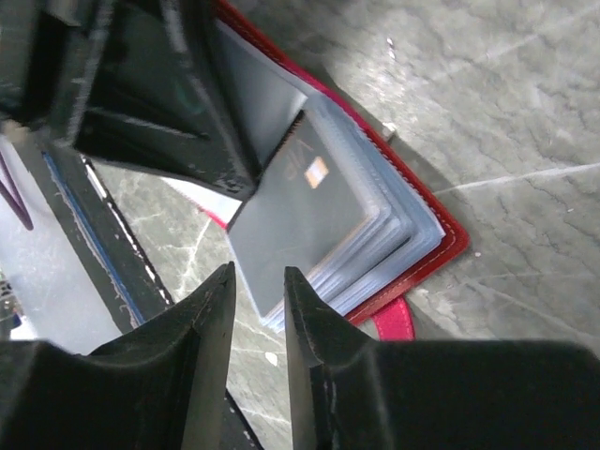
The spot at [24, 303] appears at a camera distance of 25.7 inches.
The spot at [587, 58] appears at a camera distance of 4.6 inches.
The spot at [354, 246] appears at a camera distance of 6.2 inches.
The spot at [169, 228] appears at a camera distance of 11.1 inches.
The spot at [277, 324] appears at a camera distance of 8.2 inches.
The spot at [567, 224] appears at a camera distance of 5.2 inches.
